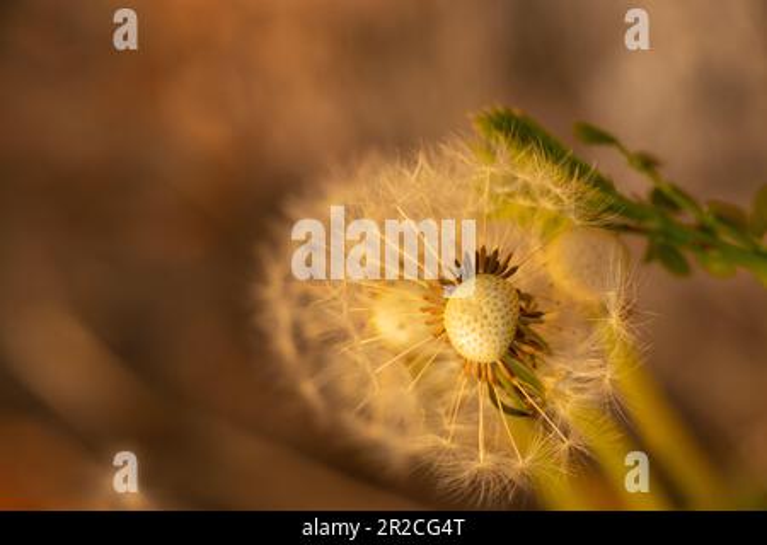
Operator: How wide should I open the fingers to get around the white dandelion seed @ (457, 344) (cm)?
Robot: ~3.7 cm
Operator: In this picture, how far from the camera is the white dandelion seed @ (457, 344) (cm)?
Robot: ~12.2 cm
